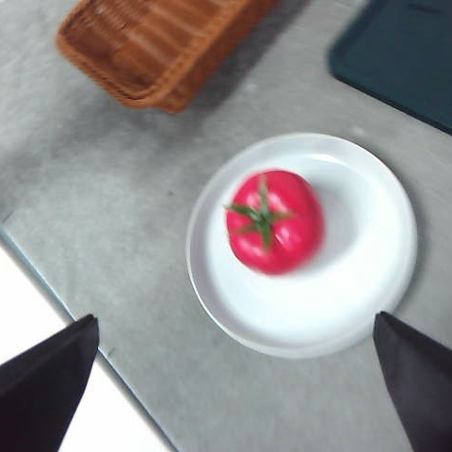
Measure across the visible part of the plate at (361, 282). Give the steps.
Actual span ≈ 18.5 cm
Edges: (219, 326), (383, 163)
Apparent span = √((383 - 219)² + (326 - 163)²) = 231 px
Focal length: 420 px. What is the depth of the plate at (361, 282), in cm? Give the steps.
Depth = focal length × actual span / apparent span = 420 × 18.5 / 231 = 33.6 cm
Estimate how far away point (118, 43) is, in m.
0.518
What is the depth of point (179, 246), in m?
0.400
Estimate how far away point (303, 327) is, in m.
0.329
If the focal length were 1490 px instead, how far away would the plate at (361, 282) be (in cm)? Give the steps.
Depth = focal length × actual span / apparent span = 1490 × 18.5 / 231 = 119.3 cm
